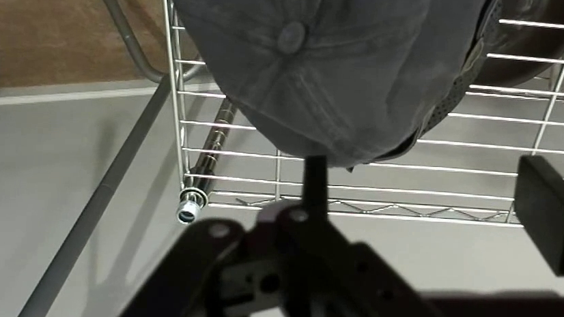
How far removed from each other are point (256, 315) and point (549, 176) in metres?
0.698

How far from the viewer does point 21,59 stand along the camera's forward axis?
1.560 metres

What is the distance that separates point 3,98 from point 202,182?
1317 millimetres

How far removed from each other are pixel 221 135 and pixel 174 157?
0.626 metres

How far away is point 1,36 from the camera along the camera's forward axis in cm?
152.5

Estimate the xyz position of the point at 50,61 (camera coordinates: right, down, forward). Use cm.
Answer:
(-67.6, -29.0, 155.2)

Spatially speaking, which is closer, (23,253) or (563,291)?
(563,291)

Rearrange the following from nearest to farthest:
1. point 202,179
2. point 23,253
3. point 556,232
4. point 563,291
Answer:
point 556,232, point 202,179, point 563,291, point 23,253

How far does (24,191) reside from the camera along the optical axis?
3.807 ft

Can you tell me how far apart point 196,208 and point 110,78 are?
1.192m

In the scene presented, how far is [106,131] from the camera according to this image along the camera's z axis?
1.340 meters

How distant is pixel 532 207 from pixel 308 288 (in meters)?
0.086

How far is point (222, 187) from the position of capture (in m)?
0.708

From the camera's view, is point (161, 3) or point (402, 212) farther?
point (161, 3)

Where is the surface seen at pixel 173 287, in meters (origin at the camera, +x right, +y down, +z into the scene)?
(-0.020, 0.025, 0.099)

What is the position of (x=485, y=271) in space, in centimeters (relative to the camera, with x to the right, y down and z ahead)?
(32.9, 18.3, 78.6)

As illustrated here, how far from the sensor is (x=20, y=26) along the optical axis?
1503mm

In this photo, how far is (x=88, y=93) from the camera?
5.042 feet

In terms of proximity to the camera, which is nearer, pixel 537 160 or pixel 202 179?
pixel 537 160

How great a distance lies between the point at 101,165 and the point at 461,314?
119.9 centimetres

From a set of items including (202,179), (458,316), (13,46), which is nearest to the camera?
(458,316)

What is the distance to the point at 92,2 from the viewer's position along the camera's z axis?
4.723 feet

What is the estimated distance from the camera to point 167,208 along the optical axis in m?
1.037
